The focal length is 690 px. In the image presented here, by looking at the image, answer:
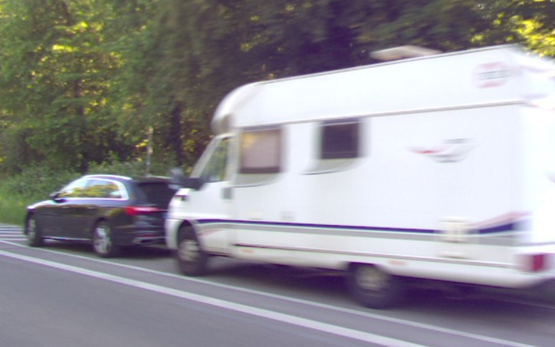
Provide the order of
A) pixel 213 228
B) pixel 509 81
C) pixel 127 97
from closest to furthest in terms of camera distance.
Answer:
pixel 509 81 → pixel 213 228 → pixel 127 97

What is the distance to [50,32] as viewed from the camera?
35823 millimetres

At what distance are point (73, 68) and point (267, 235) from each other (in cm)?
3410

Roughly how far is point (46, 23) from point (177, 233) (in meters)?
30.8

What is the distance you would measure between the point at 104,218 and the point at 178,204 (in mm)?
2982

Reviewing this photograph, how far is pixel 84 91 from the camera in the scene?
41.6 metres

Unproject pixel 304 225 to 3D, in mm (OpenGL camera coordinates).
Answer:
(343, -599, -8331)

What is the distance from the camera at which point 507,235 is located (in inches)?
240

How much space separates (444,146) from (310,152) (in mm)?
1991

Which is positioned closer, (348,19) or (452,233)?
(452,233)

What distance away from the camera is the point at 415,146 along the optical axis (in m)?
7.03

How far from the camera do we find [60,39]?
1420 inches

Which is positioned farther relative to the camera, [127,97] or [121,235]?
[127,97]

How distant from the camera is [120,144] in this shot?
35394 mm

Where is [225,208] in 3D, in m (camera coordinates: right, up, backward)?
(-0.66, -0.46, -9.77)

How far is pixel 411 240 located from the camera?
23.0 feet

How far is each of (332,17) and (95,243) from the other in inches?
299

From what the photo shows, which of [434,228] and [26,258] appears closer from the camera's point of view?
[434,228]

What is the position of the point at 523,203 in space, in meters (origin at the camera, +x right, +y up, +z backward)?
(2.24, -0.27, -6.01)

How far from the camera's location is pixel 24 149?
143 feet

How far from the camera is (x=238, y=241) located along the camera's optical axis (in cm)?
926

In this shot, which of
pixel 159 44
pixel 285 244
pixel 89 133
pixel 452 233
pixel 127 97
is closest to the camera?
pixel 452 233

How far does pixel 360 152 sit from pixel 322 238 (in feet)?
3.67
